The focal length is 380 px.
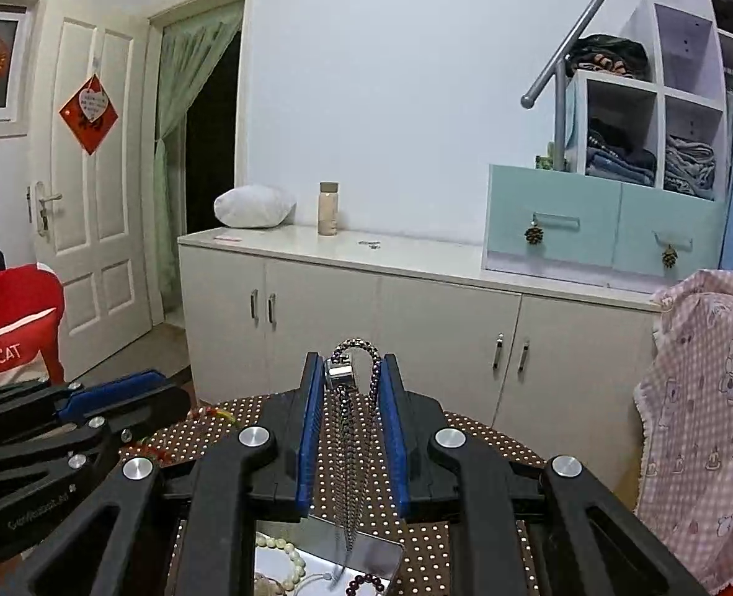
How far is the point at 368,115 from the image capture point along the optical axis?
1364 mm

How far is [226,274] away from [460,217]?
0.852 metres

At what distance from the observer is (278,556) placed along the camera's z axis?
0.921ft

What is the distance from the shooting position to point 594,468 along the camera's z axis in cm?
95.0

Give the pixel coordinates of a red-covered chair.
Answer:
(2, 325)

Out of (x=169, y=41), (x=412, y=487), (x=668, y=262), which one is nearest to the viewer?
(x=412, y=487)

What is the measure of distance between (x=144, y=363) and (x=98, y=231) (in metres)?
0.761

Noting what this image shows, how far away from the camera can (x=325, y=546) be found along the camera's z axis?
275 millimetres

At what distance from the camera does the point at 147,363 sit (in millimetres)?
1838

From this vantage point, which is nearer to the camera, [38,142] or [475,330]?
[475,330]

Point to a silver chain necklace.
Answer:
(348, 461)

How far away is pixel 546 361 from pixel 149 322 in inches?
89.18

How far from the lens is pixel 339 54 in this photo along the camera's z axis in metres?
1.324

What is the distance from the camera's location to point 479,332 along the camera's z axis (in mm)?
977

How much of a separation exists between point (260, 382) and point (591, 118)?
1.472 meters

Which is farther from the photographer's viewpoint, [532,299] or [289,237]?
[289,237]

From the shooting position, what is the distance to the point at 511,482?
7.2 cm

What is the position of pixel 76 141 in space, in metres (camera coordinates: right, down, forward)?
(-1.420, -0.746, 1.365)

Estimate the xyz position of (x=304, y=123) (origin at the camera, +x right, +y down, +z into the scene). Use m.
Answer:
(-0.253, -0.725, 1.466)
